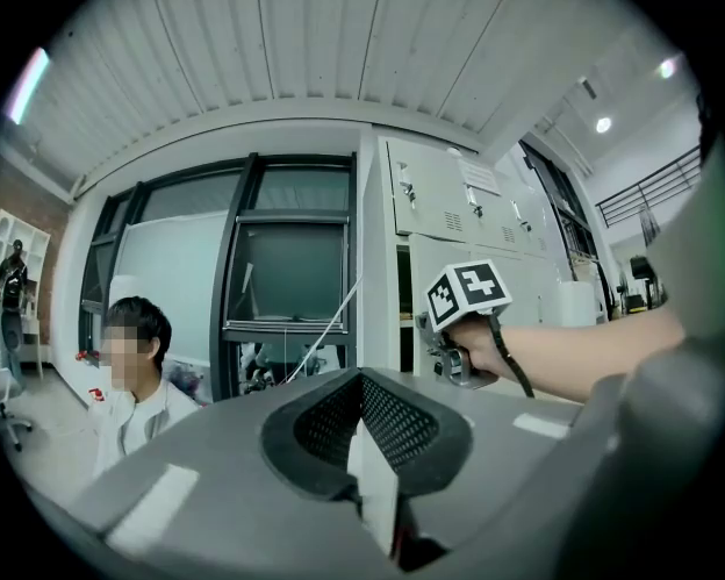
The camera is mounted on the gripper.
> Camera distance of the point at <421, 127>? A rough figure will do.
About 113 cm
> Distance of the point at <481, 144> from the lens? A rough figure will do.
About 120 cm
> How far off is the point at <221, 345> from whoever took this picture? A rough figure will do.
About 95 cm
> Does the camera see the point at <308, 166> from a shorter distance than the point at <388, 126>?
No
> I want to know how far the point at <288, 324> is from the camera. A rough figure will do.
About 106 cm
